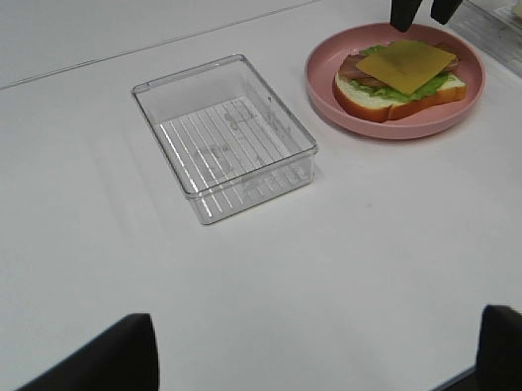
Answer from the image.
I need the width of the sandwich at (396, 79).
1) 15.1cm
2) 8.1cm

1)

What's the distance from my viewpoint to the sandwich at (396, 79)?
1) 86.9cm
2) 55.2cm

2)

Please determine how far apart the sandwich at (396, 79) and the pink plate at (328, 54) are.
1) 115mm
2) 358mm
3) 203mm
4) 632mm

1)

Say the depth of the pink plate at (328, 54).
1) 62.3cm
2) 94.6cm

1)

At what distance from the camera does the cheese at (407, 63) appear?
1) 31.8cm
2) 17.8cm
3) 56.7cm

3)

